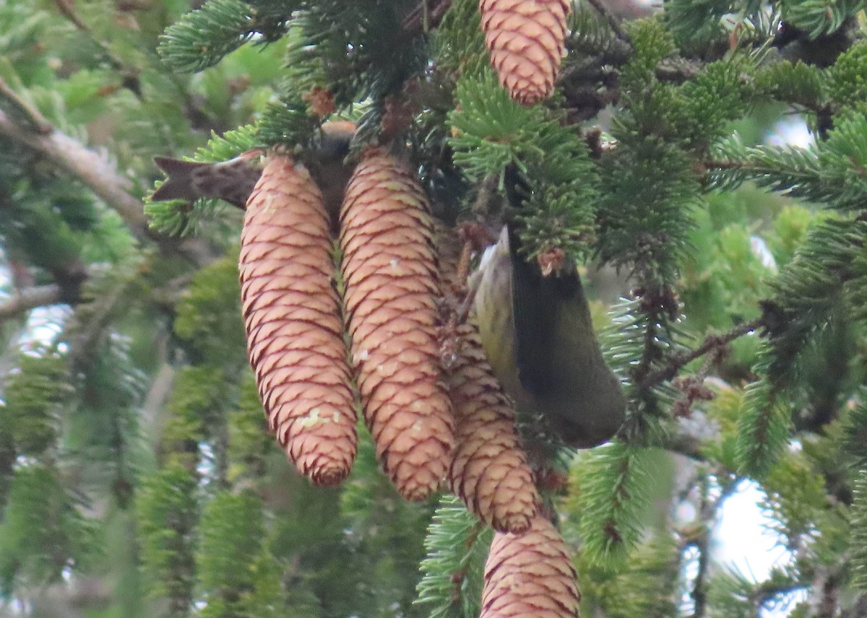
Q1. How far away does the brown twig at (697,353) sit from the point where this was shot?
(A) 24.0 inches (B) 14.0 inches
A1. A

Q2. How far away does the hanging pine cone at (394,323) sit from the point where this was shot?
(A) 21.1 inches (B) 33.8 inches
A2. A

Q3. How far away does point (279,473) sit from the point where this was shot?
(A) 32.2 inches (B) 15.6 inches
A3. A

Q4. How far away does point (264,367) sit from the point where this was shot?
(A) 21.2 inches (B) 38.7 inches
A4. A

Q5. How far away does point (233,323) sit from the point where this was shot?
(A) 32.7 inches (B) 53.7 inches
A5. A

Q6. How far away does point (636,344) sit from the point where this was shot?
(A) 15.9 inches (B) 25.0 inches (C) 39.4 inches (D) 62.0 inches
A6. B

